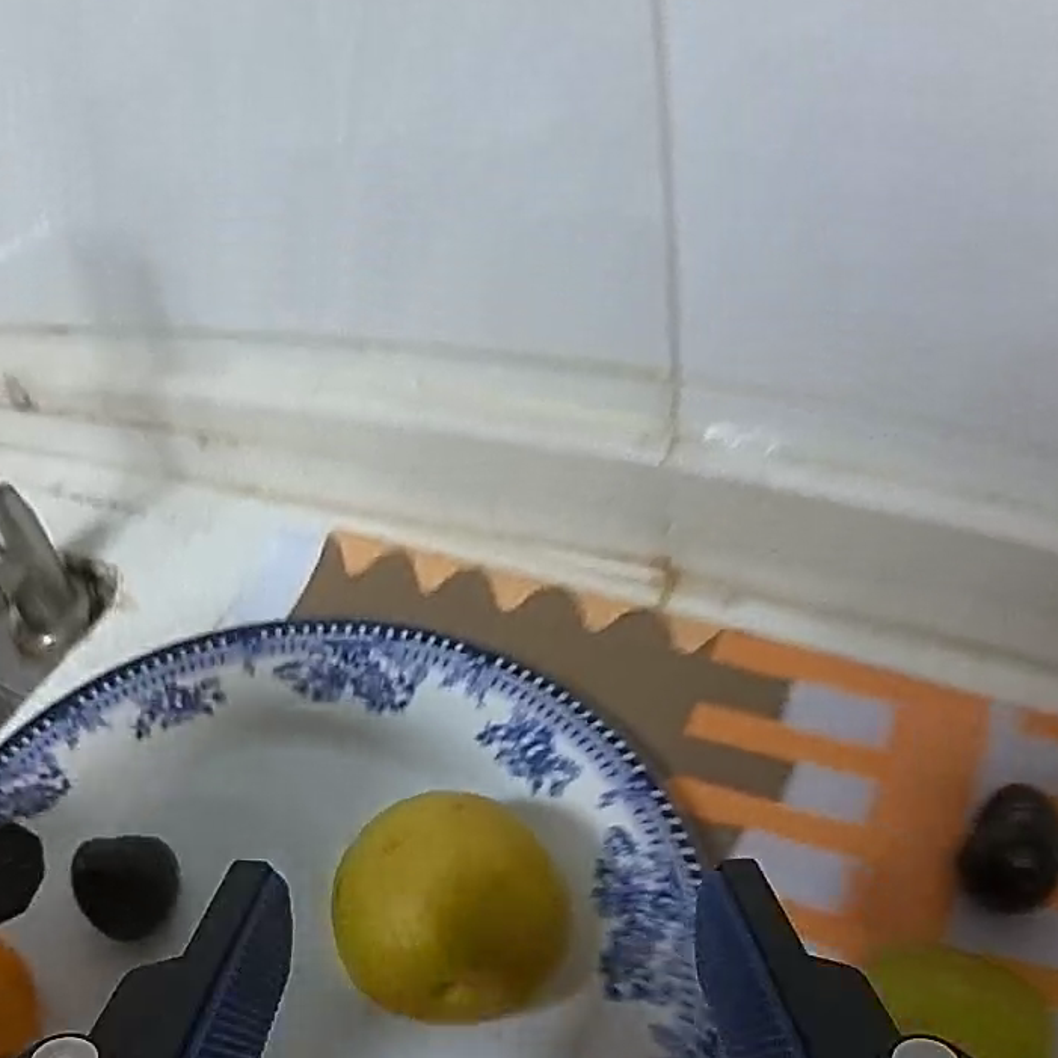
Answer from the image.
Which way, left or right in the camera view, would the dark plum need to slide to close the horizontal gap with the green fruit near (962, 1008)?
Right.
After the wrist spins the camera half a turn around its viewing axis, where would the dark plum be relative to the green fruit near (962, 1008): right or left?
Right.
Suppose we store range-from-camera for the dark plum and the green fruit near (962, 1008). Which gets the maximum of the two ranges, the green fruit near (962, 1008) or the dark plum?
The dark plum.
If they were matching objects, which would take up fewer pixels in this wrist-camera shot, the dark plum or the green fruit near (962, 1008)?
The dark plum.
